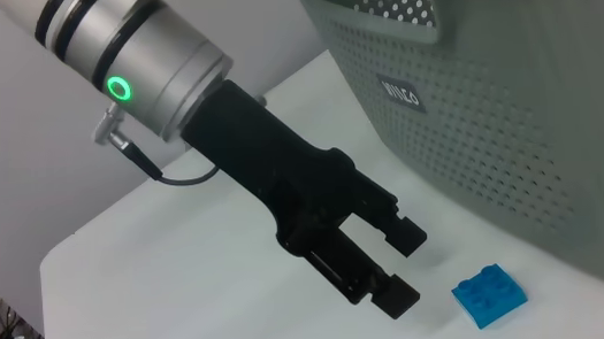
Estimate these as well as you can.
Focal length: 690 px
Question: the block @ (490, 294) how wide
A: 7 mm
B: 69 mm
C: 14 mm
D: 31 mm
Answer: D

